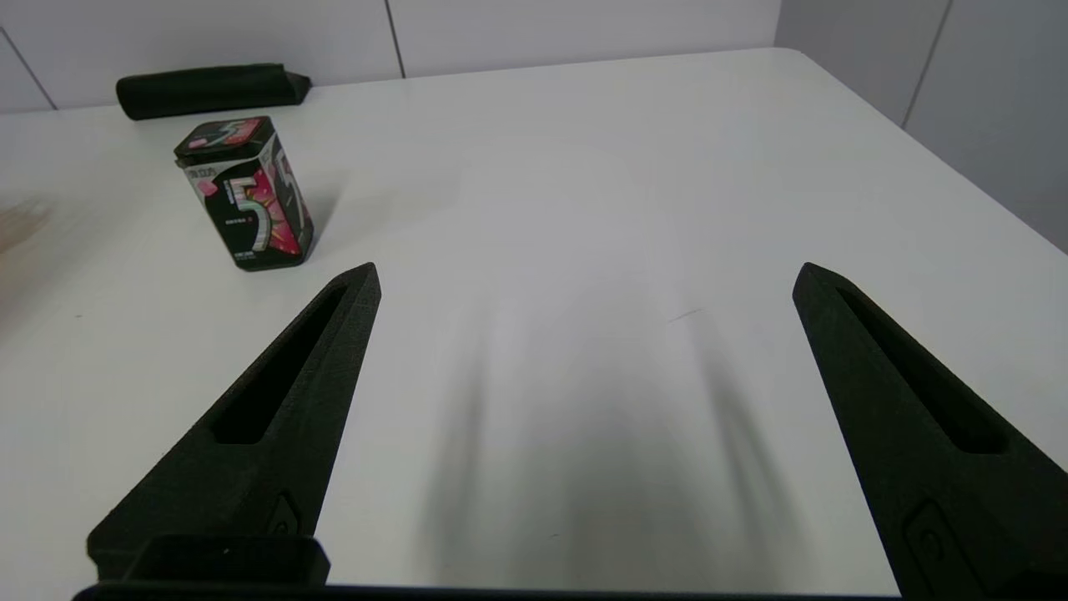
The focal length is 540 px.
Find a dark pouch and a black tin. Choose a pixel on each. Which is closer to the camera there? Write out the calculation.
Dark pouch: pixel (213, 88), depth ≈ 50.6 cm
Black tin: pixel (244, 194), depth ≈ 28.6 cm
Comparison: 28.6 < 50.6
Answer: black tin
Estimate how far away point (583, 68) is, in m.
0.530
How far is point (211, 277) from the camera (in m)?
0.317
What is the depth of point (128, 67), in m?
0.533
